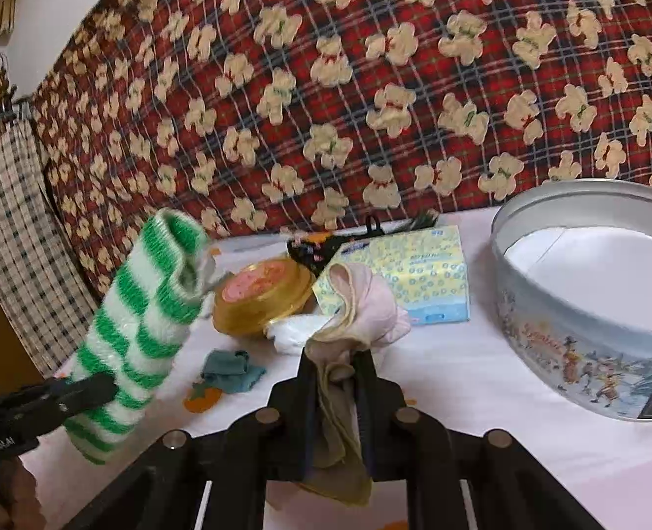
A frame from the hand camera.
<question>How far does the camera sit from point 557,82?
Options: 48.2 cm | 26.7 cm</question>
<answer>26.7 cm</answer>
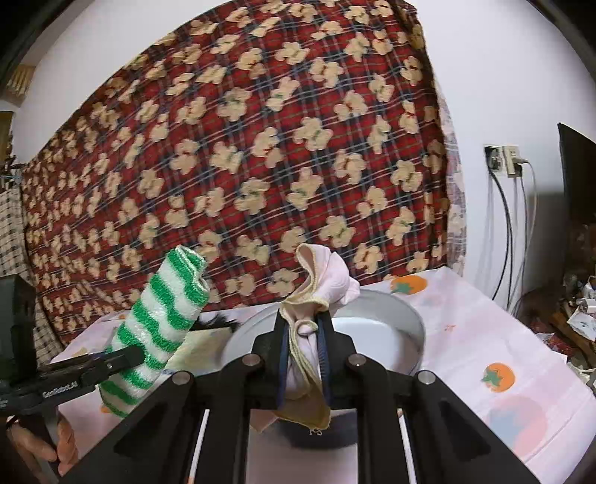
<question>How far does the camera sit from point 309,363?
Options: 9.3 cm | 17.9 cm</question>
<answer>9.3 cm</answer>
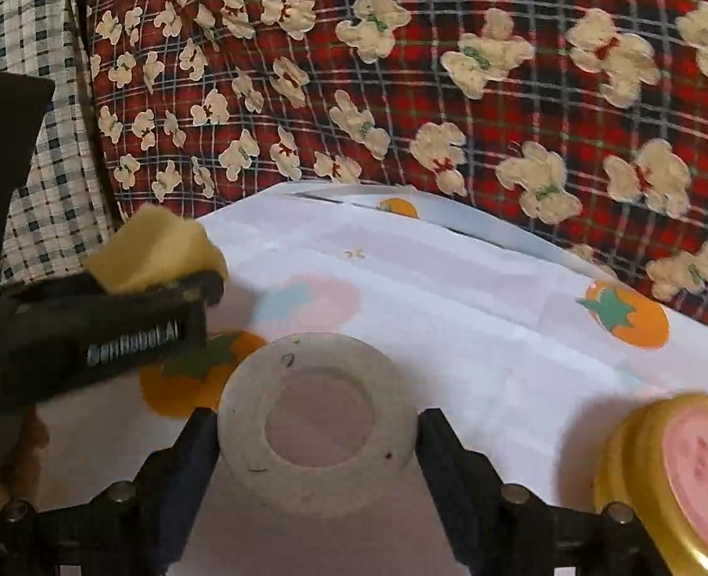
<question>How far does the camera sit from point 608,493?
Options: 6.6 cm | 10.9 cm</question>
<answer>10.9 cm</answer>
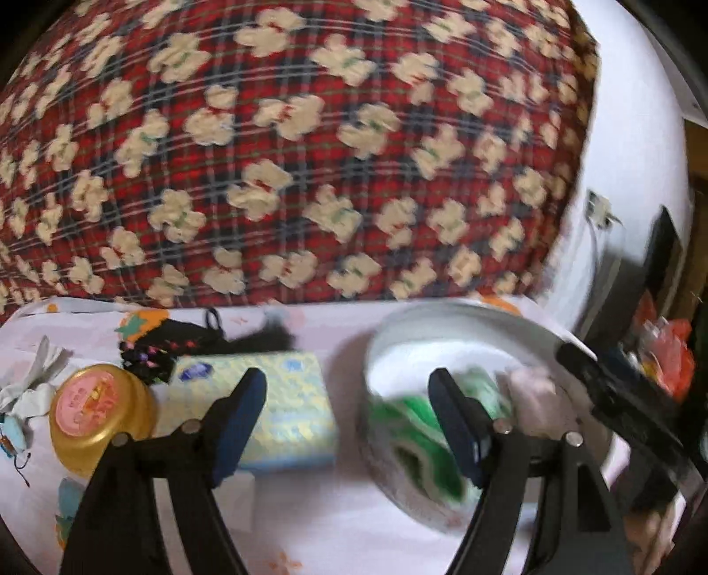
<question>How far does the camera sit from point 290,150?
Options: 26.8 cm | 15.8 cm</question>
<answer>26.8 cm</answer>
